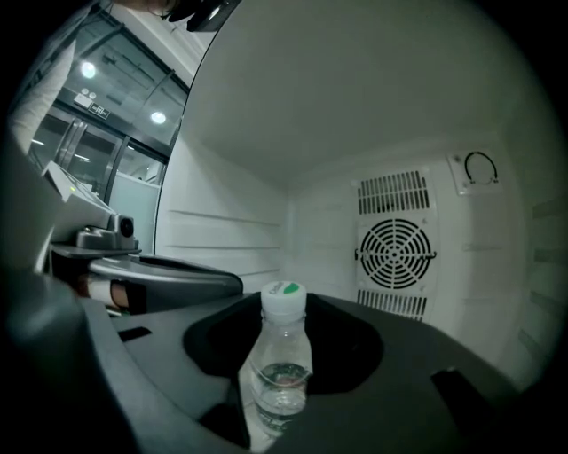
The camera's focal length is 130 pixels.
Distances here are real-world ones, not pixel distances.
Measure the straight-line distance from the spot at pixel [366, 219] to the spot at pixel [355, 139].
0.103 metres
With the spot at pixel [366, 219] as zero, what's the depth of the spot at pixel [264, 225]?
0.057 metres
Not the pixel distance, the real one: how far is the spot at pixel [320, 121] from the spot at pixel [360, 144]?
0.063 metres
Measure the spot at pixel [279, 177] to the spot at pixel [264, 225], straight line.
0.091 metres
